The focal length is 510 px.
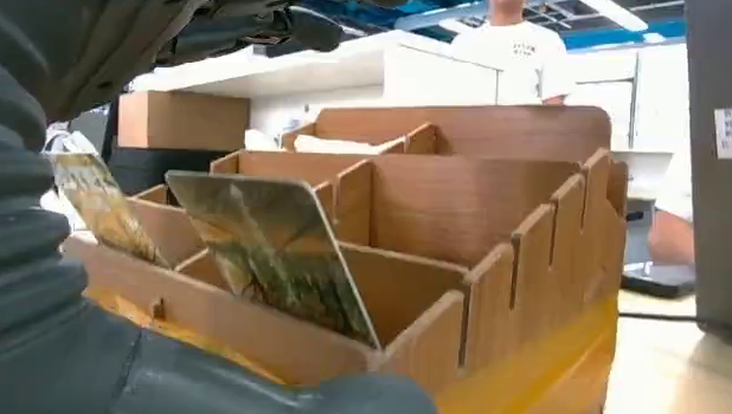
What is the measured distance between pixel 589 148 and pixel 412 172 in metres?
0.07

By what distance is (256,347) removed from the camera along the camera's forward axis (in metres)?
0.14

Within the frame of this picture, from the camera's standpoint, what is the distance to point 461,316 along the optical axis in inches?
4.68

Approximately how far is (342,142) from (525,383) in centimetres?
18.0

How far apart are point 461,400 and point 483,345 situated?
0.046 ft

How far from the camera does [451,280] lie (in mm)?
128

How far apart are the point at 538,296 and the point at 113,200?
14.1 centimetres

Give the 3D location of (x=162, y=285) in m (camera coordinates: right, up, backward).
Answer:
(-0.064, -0.025, -0.170)

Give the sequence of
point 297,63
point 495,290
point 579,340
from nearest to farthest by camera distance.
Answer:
point 495,290 → point 579,340 → point 297,63

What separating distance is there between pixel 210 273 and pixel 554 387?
0.12 m

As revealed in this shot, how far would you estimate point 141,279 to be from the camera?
180 mm

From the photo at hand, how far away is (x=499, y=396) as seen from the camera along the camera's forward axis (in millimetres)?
138

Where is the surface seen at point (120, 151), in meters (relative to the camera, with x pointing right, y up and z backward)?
(-0.552, 0.126, -1.208)

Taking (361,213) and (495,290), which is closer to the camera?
(495,290)

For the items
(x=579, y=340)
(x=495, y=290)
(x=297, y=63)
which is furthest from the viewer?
(x=297, y=63)

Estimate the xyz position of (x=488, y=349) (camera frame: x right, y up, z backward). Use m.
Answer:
(0.031, -0.036, -0.129)

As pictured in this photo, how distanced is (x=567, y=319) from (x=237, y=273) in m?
0.11

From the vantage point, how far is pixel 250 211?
0.12 meters

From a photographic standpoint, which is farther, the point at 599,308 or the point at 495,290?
the point at 599,308

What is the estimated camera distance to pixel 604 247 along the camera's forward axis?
0.18 m

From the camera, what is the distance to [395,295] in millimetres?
143

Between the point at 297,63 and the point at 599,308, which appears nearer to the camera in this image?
the point at 599,308

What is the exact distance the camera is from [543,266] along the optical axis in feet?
0.48
